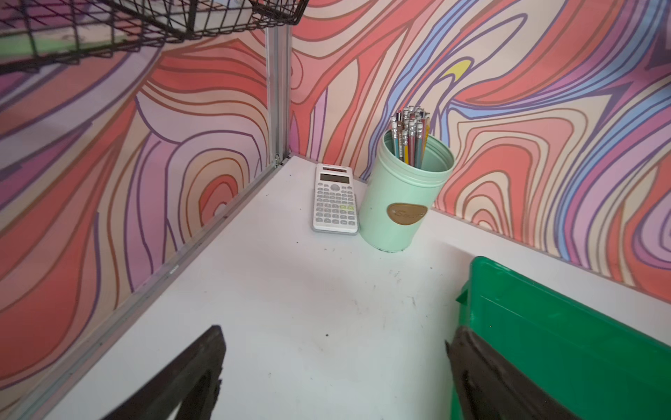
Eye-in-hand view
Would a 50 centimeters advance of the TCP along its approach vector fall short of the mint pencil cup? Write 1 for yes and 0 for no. 0
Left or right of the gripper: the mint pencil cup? Right, I think.
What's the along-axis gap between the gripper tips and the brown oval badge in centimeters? 23.0 centimeters forward.
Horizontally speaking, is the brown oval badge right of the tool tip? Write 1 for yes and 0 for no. 1
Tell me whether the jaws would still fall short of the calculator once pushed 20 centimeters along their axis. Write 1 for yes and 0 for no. 1
